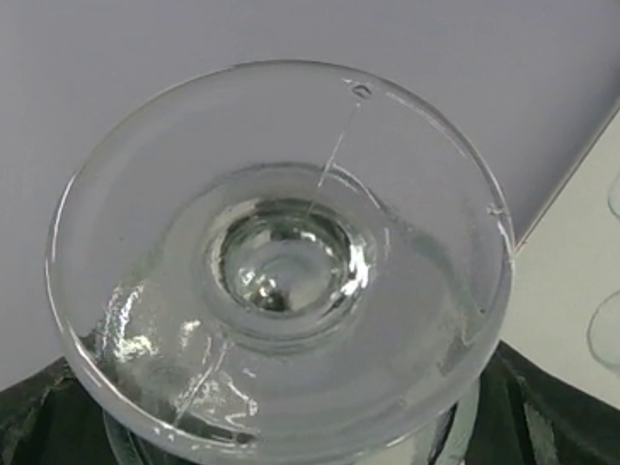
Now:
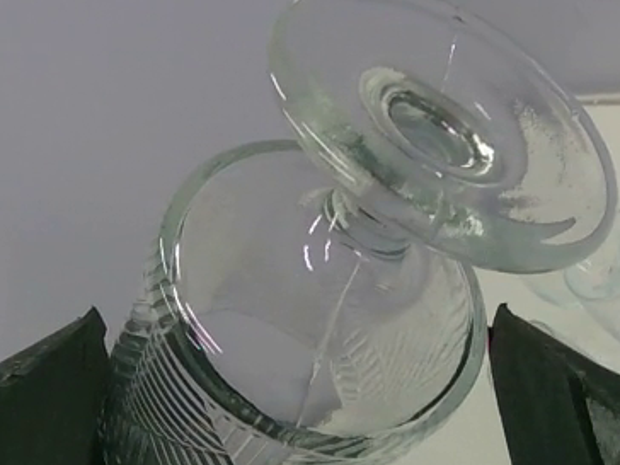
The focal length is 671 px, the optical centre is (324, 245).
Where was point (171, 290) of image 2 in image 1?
moved
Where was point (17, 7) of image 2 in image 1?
out of view
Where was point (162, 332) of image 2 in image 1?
moved
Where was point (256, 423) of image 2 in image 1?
moved
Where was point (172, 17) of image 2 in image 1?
out of view
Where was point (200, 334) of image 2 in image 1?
moved
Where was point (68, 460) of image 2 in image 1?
on the gripper
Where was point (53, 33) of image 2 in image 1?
out of view
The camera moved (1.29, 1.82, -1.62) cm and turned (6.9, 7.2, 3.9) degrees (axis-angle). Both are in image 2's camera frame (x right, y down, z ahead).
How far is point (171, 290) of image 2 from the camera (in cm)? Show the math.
Same point in image 1: it moved, so can't triangulate
Estimated depth ≈ 11.0 cm
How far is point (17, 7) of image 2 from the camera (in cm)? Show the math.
Same point in image 1: out of view, so can't triangulate
Estimated depth ≈ 64.6 cm
